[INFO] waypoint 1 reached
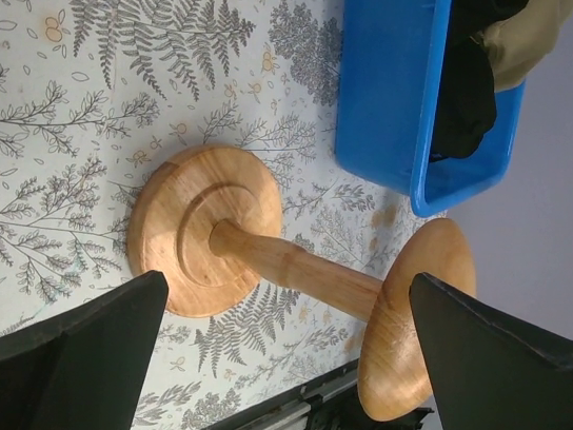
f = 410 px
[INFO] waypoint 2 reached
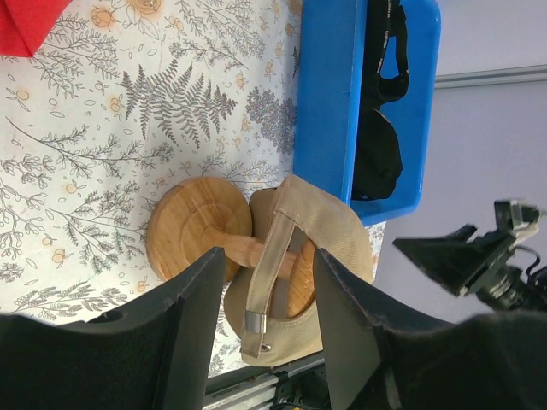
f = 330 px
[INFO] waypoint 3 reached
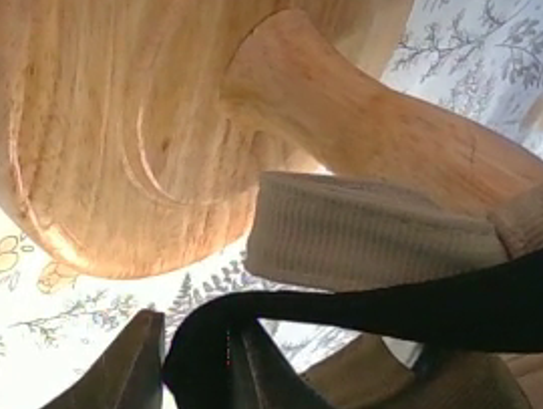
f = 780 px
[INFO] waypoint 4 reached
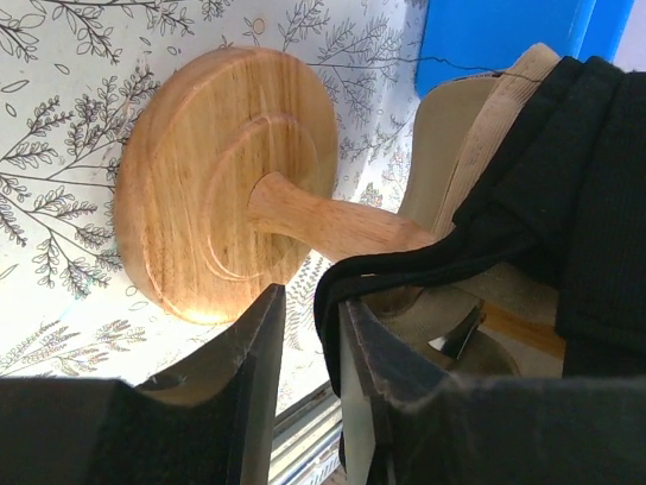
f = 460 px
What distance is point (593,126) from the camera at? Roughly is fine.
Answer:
about 13 cm
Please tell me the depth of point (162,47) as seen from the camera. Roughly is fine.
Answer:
about 20 cm
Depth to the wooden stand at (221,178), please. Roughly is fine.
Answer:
about 22 cm
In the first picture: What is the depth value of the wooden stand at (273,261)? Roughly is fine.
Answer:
about 30 cm
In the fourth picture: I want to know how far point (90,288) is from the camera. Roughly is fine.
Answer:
about 21 cm
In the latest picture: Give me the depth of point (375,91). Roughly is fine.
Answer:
about 36 cm
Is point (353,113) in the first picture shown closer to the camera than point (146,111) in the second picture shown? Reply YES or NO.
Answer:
NO
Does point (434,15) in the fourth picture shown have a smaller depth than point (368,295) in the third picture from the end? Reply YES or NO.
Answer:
NO
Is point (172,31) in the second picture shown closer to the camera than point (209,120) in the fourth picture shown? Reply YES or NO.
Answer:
NO
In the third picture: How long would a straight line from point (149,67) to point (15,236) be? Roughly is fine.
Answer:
about 7 cm
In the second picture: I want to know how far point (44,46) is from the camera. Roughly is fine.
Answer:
about 29 cm
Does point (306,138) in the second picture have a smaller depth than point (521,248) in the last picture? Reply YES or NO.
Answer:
NO
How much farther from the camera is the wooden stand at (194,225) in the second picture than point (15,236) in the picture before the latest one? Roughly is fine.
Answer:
19 cm
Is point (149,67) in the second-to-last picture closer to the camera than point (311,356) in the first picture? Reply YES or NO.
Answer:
YES
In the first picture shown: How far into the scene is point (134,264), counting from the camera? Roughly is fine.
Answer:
about 32 cm
